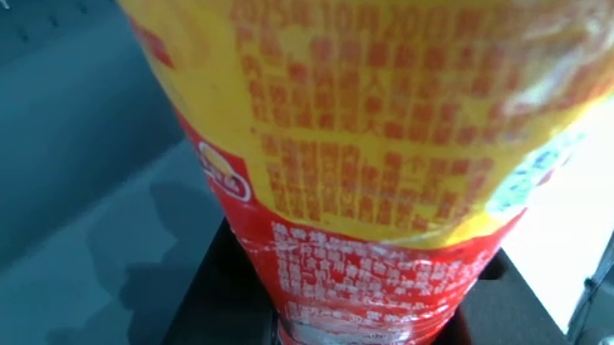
Tell me the distance from the viewpoint to the spot at (113, 10). [centimeters] Number only. Answer: 35
Work out how far the spot at (182, 203) is from the camera's viewpoint. [centimeters] Number only. Answer: 26
Need the closer of the spot at (33, 57) and the spot at (165, 192) to the camera. Answer: spot at (165, 192)
